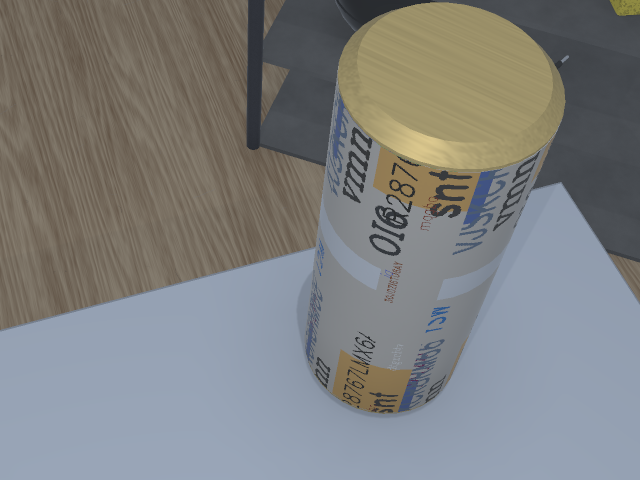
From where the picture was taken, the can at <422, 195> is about 20 cm away.
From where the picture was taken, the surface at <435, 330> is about 25 cm away.
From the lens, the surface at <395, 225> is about 21 cm away.
